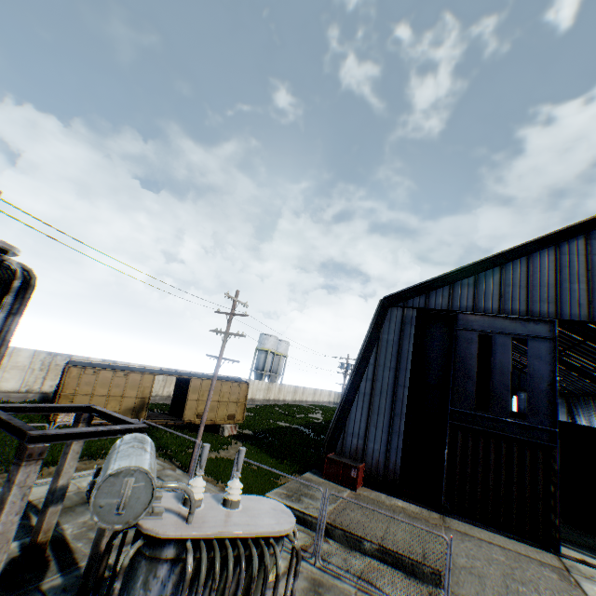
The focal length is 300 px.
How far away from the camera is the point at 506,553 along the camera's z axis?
11914 mm

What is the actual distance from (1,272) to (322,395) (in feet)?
242

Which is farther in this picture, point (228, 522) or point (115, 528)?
point (228, 522)

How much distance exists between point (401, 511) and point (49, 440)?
14.7 m

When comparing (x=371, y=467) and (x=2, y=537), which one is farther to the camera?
(x=371, y=467)

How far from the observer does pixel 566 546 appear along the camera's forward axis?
1403 centimetres

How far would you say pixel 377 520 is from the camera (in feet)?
41.1

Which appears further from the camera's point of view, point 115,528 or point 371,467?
point 371,467

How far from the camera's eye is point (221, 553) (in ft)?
16.0

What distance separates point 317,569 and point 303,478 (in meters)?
6.61

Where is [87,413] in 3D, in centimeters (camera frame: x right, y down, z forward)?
(-573, 313, 810)

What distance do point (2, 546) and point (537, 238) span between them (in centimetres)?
2318

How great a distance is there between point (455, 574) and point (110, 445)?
16120mm

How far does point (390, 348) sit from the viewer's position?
18.5 m

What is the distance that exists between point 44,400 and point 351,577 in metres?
23.5

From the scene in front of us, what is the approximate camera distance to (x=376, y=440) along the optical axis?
680 inches

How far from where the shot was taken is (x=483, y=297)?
683 inches

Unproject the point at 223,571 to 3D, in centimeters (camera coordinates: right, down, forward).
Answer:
(-122, 445, 485)

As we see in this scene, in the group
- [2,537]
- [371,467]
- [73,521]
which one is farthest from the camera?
[371,467]

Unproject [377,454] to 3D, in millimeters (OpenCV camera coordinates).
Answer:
(4551, 8968, 17031)

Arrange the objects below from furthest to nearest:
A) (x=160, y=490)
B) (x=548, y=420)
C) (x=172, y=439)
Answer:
1. (x=172, y=439)
2. (x=548, y=420)
3. (x=160, y=490)

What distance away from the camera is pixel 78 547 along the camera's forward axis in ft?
26.5

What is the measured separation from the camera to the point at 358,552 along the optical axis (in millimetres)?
10695
